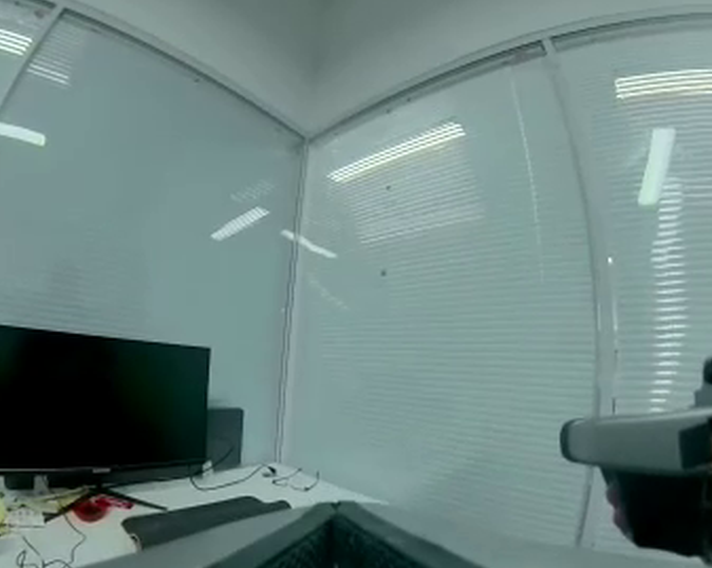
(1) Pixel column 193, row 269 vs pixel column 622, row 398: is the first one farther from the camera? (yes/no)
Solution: Yes
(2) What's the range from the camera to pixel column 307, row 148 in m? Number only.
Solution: 1.710
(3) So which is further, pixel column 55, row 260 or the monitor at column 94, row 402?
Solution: pixel column 55, row 260
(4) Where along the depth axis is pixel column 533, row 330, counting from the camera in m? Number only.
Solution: 0.850
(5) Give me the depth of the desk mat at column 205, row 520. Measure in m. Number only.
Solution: 0.612
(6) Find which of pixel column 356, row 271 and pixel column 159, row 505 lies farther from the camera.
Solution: pixel column 356, row 271
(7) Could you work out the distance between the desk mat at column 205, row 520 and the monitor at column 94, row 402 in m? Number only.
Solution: 0.431
